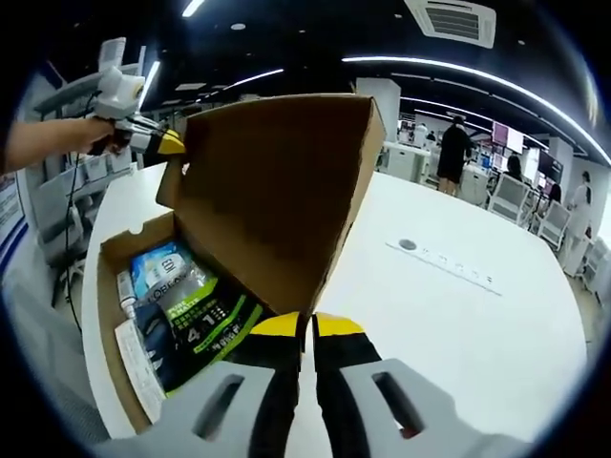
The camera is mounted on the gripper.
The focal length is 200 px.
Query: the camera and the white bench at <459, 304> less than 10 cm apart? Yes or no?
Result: no
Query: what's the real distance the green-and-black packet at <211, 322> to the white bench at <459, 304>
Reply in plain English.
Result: roughly 34.7 cm
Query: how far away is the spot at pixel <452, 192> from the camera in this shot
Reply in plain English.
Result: Approximately 205.8 cm.
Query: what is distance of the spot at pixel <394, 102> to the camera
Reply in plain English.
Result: Its depth is about 445.8 cm.
